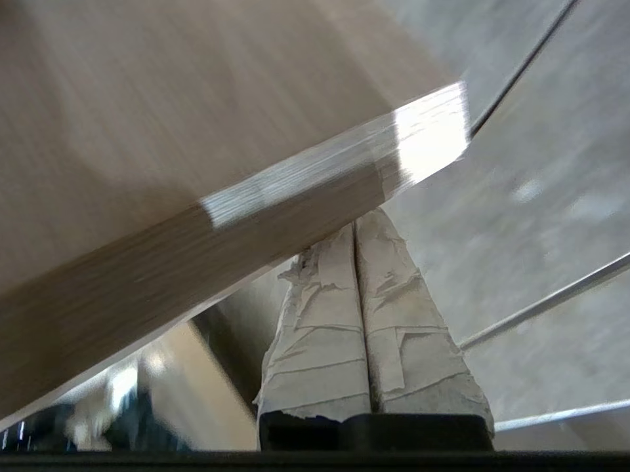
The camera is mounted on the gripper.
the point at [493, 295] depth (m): 0.234
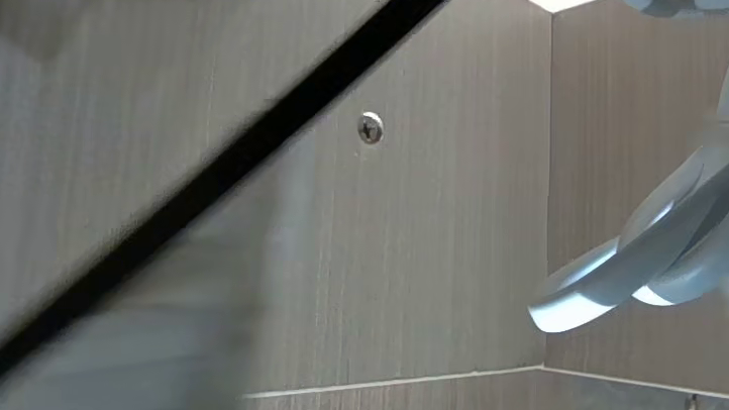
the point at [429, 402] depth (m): 0.198
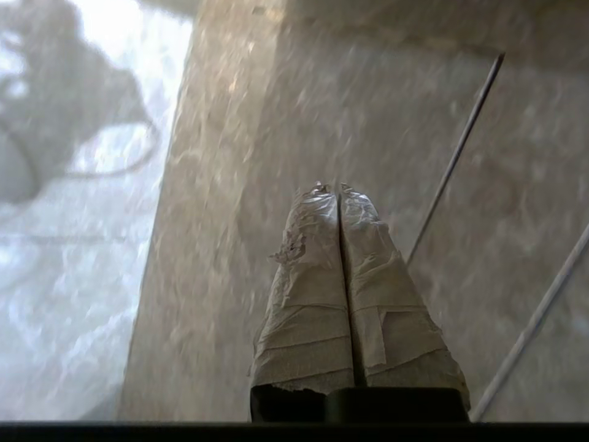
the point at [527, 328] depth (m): 0.218
